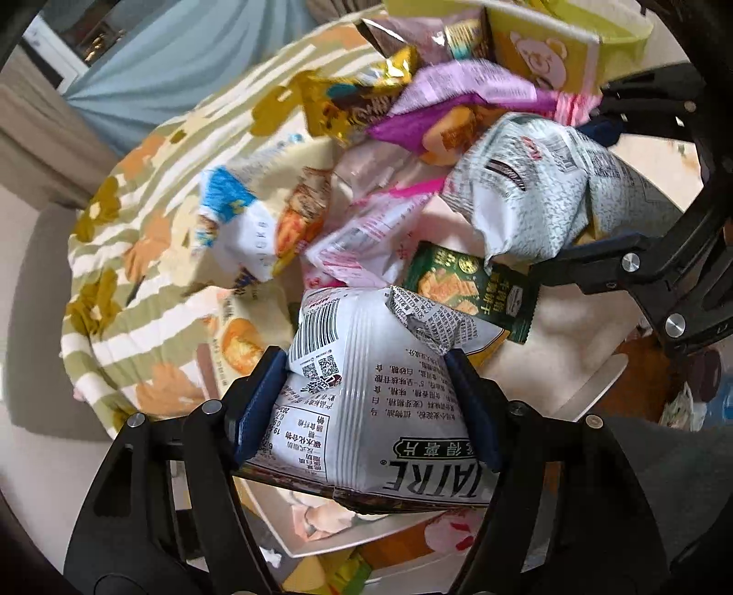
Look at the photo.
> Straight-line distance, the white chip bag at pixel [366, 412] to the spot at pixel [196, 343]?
58.8 cm
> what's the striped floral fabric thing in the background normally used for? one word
bedding
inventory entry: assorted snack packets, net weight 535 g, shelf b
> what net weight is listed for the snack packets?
the listed net weight is 535 g.
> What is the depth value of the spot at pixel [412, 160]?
24.2 cm
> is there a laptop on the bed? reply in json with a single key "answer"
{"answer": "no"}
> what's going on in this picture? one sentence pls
black gripper jaws with blue pads are holding a white snack bag over a pile of other colorful snack packets, with a striped floral fabric behind them.
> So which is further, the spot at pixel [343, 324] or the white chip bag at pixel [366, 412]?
the spot at pixel [343, 324]
